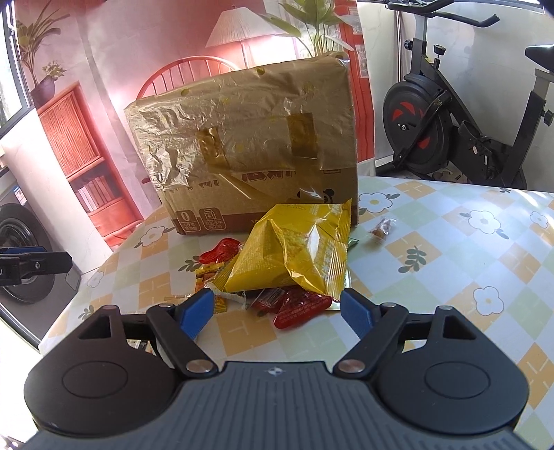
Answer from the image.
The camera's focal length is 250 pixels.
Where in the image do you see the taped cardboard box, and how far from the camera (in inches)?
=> column 256, row 152, 11.6 in
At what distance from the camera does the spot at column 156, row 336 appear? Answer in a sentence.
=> The spot at column 156, row 336 sits 2.7 in from the camera.
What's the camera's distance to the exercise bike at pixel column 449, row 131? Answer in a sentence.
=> Measured from the camera, the exercise bike at pixel column 449, row 131 is 34.5 in away.
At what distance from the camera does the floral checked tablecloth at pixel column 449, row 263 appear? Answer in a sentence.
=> The depth of the floral checked tablecloth at pixel column 449, row 263 is 10.0 in.
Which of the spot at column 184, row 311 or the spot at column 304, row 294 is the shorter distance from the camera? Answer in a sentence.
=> The nearer to the camera, of the spot at column 184, row 311 and the spot at column 304, row 294, is the spot at column 184, row 311.
